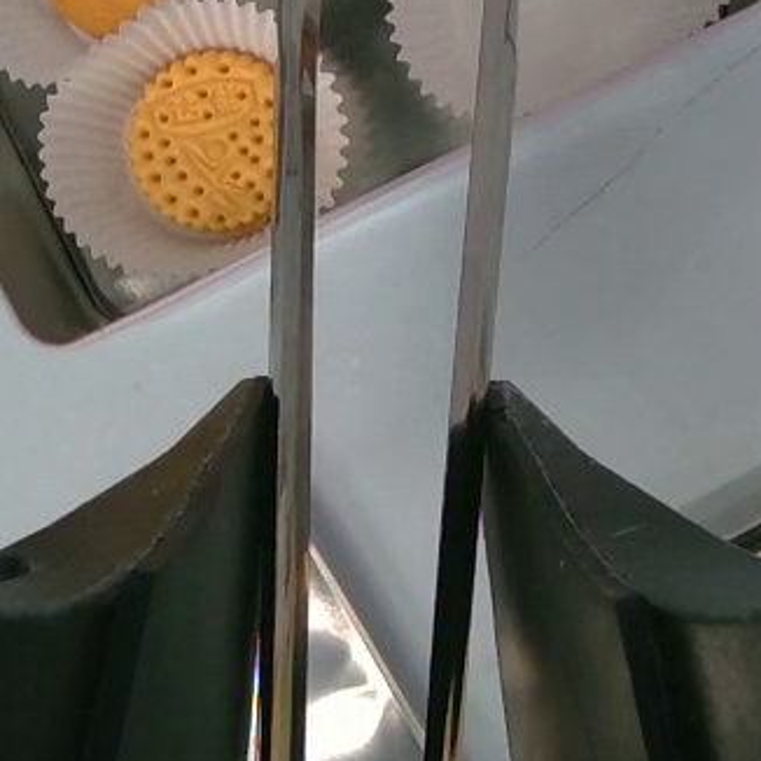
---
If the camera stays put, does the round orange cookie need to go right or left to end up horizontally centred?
right
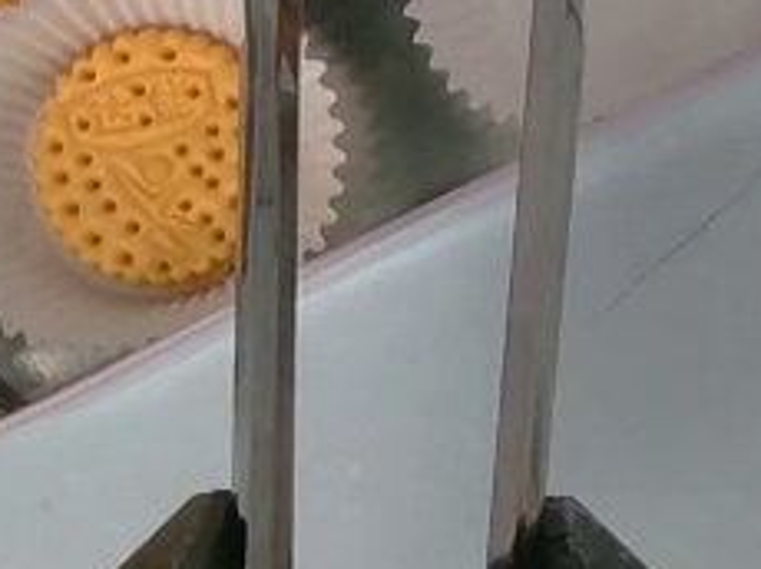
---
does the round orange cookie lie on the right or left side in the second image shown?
left
